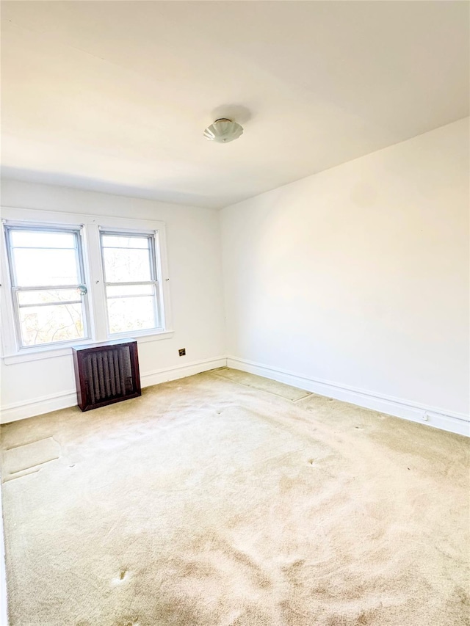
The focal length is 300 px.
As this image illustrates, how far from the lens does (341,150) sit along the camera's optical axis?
256 centimetres

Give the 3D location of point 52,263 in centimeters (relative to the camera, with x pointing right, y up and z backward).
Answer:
(-197, 53, -323)

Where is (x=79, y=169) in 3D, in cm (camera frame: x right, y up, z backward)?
(-142, 131, -273)

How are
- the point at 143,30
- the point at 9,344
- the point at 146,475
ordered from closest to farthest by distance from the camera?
the point at 143,30
the point at 146,475
the point at 9,344

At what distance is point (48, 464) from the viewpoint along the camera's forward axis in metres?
2.22

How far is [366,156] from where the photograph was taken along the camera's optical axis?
269cm

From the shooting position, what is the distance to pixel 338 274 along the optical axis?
9.98ft

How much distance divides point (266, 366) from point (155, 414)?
5.21ft

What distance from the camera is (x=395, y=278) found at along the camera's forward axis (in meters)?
2.61

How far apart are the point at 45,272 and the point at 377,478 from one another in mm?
3519

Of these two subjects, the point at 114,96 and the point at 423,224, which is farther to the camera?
the point at 423,224

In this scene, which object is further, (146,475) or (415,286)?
(415,286)

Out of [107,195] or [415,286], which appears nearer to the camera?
[415,286]

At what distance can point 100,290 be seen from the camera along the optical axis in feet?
11.4

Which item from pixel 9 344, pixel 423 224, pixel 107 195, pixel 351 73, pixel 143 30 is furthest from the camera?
pixel 107 195

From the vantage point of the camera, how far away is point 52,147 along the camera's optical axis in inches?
89.0

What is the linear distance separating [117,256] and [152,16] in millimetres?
2765

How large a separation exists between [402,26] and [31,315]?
11.9 feet

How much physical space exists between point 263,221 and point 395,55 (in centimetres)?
233

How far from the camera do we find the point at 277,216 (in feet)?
11.8

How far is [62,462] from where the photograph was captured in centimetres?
224

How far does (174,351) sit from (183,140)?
2637 mm

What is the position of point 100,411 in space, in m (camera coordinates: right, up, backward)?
(-1.42, -1.03, -3.13)
